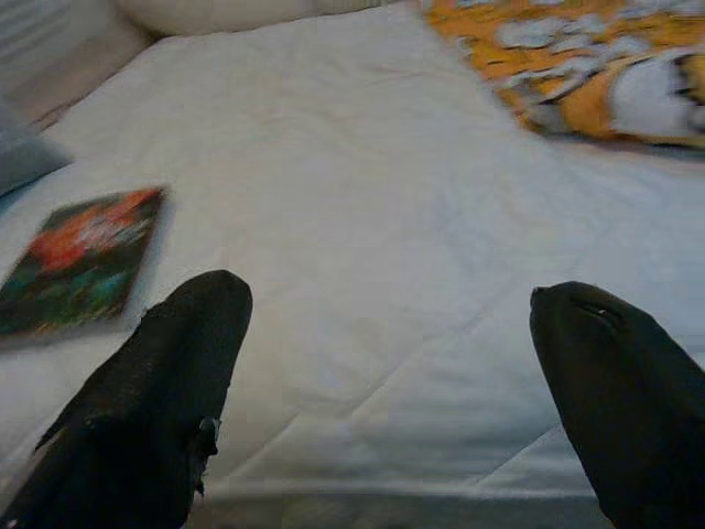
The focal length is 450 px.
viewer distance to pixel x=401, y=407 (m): 0.345
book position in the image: x=83, y=258
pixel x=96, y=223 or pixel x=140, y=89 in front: pixel x=96, y=223
